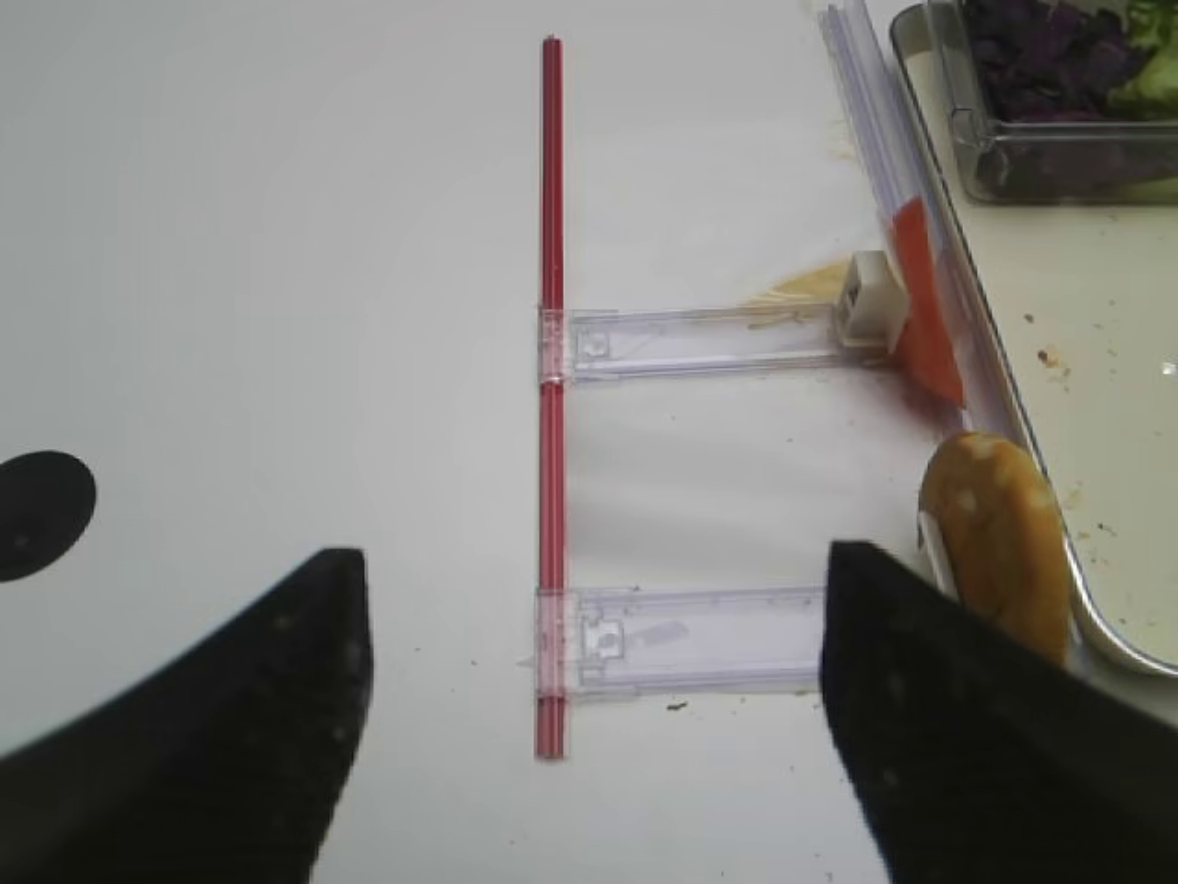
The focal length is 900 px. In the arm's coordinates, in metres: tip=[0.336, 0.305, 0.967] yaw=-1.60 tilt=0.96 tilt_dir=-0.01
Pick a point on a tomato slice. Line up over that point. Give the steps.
Tomato slice: at (924, 323)
Spot straight below the gripper: (605, 843)
Gap right in the image ≈ 0.127 m
Gap up in the image ≈ 0.175 m
Image right, in the arm's axes = (cos(yaw), sin(yaw)) = (cos(-1.60), sin(-1.60)) = (-0.029, -1.000)
Image up, in the arm's axes = (-sin(yaw), cos(yaw)) = (1.000, -0.029)
Move = gap right × image right + gap up × image up = 0.127 × (-0.029, -1.000) + 0.175 × (1.000, -0.029) = (0.171, -0.132) m
New position = tip + move = (0.336, 0.305) + (0.171, -0.132) = (0.507, 0.173) m
Distance to move = √(0.171² + (-0.132)²) = 0.216 m
Lined up already (within 0.02 m)? 0.216 ≥ 0.02, so no
